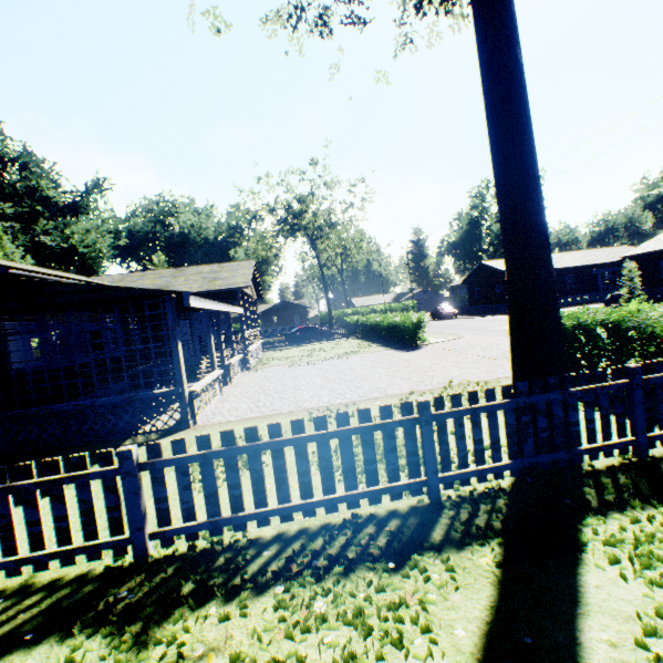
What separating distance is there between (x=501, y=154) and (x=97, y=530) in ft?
23.0

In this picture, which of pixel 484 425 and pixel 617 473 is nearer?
pixel 617 473

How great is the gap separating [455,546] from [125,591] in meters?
3.29

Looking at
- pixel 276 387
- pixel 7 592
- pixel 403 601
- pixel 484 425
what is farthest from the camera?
pixel 276 387

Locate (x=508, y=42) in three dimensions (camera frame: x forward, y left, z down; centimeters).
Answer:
(472, -240, -390)

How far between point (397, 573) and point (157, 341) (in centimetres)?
1884

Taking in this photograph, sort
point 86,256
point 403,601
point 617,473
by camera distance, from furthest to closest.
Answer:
point 86,256 → point 617,473 → point 403,601

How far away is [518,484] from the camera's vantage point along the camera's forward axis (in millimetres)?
4517

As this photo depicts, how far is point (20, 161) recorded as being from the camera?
136 feet

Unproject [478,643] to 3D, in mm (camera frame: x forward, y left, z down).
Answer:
(2566, -1071, 2268)

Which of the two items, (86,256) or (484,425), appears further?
(86,256)

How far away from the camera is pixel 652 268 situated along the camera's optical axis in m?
32.0

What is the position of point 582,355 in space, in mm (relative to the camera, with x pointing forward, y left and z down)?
(8311, -5976, 589)

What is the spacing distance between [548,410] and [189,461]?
15.7ft

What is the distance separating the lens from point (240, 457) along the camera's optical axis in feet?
21.9

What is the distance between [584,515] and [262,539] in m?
3.54

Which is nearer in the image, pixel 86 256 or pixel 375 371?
pixel 375 371

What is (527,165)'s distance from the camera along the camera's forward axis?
4.85 m

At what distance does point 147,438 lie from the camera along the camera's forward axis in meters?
8.88

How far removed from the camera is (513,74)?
475 centimetres

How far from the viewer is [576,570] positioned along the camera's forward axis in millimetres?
3089

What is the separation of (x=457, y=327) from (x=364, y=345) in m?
10.8

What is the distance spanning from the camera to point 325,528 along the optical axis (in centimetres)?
420
